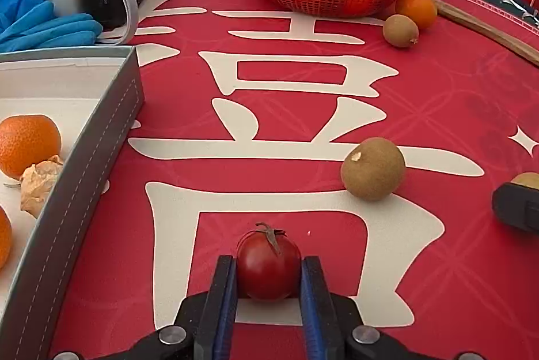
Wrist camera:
**Question:** If your eyes travel down the frame, which of the small red tomato at column 266, row 255 or the brown kiwi-like fruit at column 375, row 167 is the final one they meet? Answer in JSON.
**Answer:** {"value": "the small red tomato"}

**Question:** In pixel coordinates with the origin at the top-left and y increasing downward, which has the smaller y value: the small red tomato at column 266, row 255 or the brown kiwi-like fruit at column 375, row 167? Answer in JSON.
**Answer:** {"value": "the brown kiwi-like fruit"}

**Question:** As the camera sees it, on which side, right or left, is the small red tomato at column 266, row 255 free to be touched without a sideways swipe also catching the brown kiwi-like fruit at column 375, row 167? Answer in JSON.
**Answer:** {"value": "left"}

